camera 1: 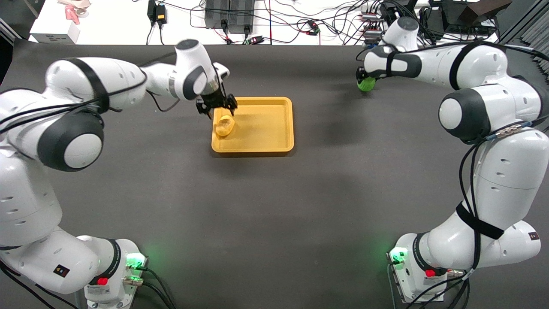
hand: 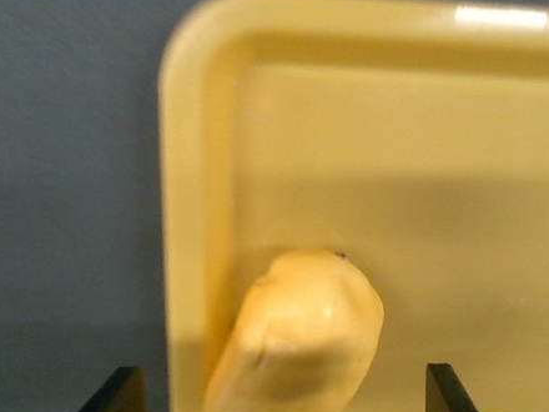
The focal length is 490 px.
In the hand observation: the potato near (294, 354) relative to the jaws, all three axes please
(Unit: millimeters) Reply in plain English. 2 mm right, 7 mm up and 21 mm forward, relative to the hand.
